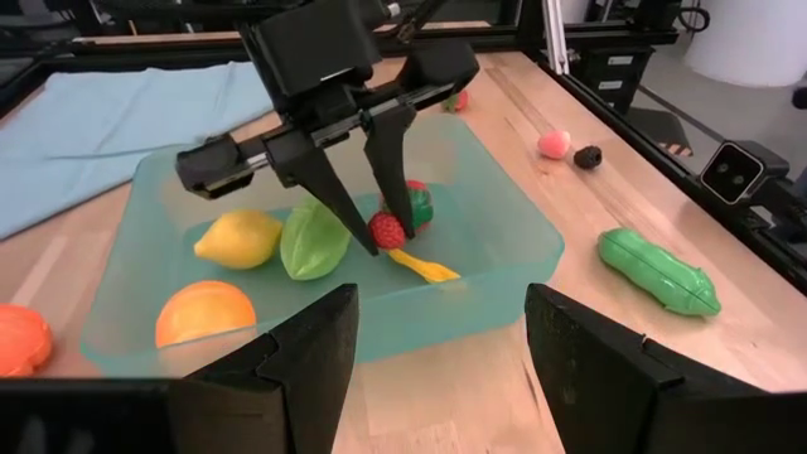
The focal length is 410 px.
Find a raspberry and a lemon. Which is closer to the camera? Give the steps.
Raspberry: pixel (386, 232), depth ≈ 25.0 cm
Lemon: pixel (240, 236), depth ≈ 28.3 cm
Comparison: 25.0 < 28.3
Closer: raspberry
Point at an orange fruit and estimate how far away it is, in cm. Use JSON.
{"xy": [207, 313], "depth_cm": 21.4}
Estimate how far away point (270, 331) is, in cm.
7.6
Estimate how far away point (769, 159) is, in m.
0.33
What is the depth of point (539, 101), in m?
0.54
